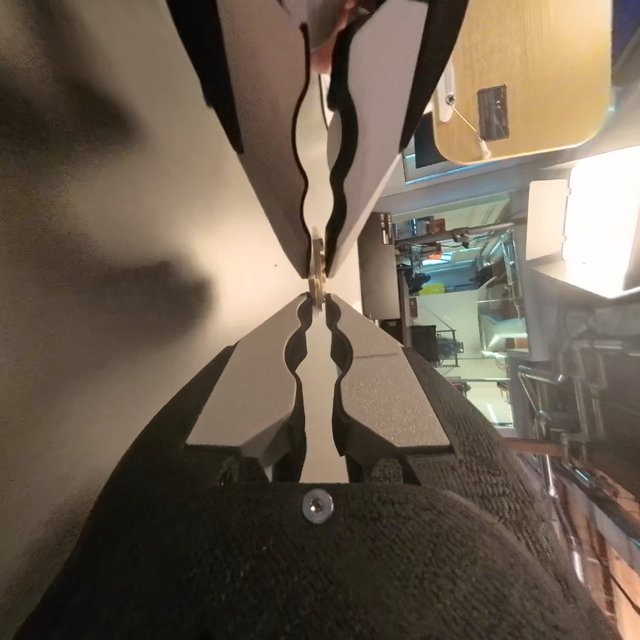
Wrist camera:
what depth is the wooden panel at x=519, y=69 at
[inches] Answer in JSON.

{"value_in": 14.8}

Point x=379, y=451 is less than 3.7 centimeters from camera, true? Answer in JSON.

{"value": false}

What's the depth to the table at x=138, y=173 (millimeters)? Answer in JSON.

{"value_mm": 114}

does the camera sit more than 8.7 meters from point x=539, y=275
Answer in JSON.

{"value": false}

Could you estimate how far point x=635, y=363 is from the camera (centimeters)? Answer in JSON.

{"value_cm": 306.3}

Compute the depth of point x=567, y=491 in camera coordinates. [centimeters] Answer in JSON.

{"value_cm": 426.4}

